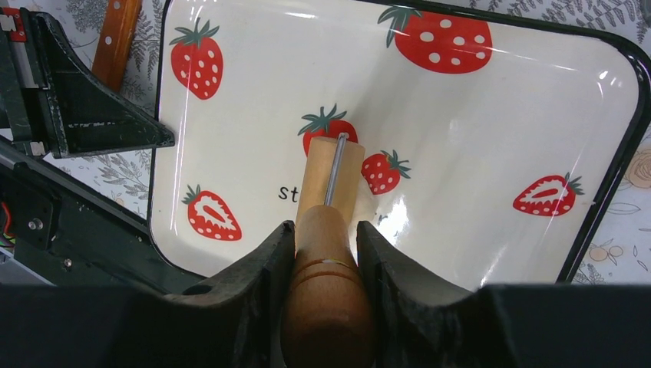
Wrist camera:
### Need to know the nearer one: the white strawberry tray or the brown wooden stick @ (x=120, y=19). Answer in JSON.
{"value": "white strawberry tray"}

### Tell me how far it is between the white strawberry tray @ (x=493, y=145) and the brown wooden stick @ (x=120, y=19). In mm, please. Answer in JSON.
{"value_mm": 327}

